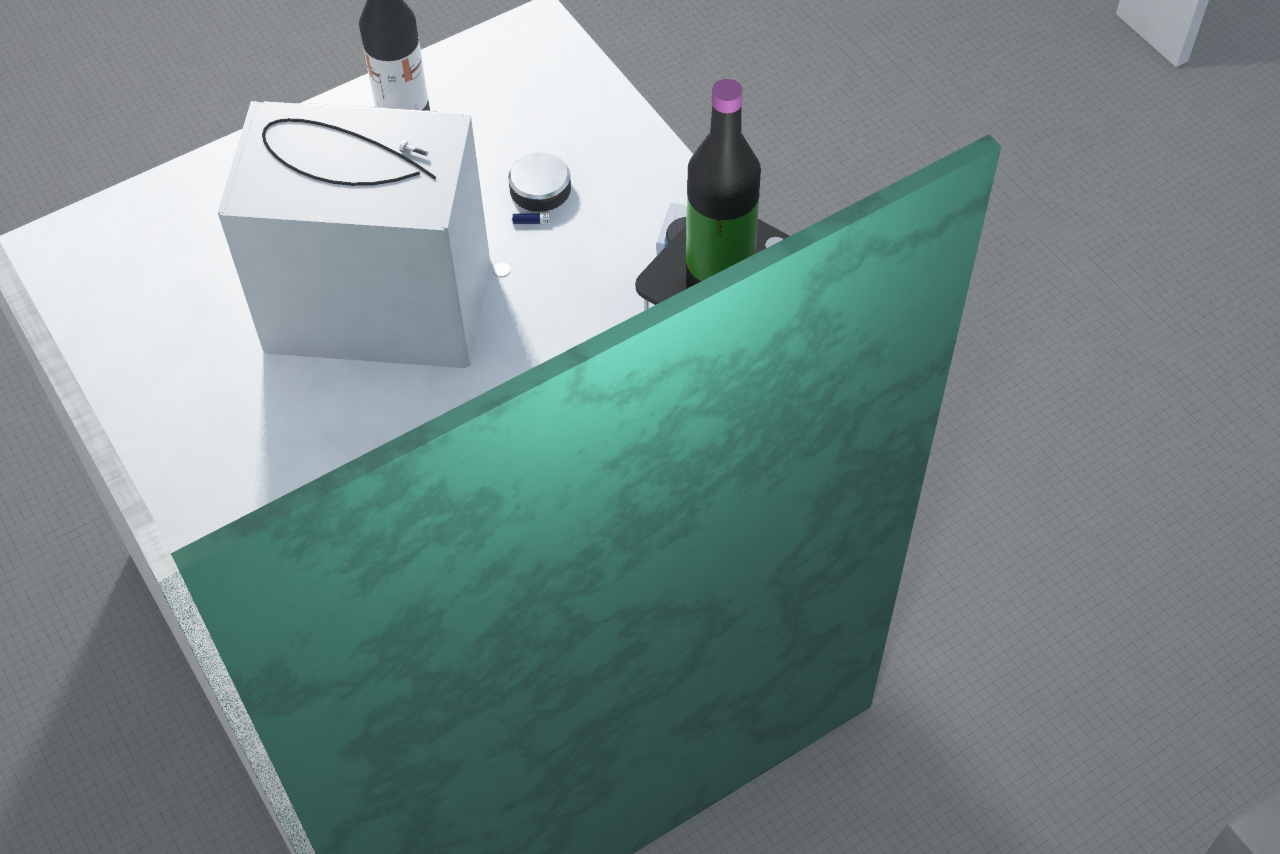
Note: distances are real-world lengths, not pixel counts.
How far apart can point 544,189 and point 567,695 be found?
2.252 ft

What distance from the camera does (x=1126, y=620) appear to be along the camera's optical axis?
2.99 meters

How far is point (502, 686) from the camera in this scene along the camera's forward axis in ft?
6.71

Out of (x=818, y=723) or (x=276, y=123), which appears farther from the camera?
(x=818, y=723)

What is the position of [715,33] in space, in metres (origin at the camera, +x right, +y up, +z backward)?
(0.164, 0.857, -3.789)

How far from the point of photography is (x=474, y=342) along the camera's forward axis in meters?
2.27

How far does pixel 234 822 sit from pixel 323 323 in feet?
3.34

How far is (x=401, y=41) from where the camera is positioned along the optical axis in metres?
2.32

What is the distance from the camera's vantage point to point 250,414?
220.7 centimetres

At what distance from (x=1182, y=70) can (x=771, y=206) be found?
0.96m

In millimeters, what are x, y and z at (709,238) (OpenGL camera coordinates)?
(73, 199, -1834)

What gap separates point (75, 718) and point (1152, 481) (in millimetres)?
1925

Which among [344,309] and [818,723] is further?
[818,723]

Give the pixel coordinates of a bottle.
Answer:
(721, 191)

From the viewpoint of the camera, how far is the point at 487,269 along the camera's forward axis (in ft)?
7.63

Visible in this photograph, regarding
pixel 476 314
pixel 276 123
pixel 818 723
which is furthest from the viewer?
pixel 818 723

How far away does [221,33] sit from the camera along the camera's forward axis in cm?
380.9

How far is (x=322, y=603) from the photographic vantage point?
1.68 metres
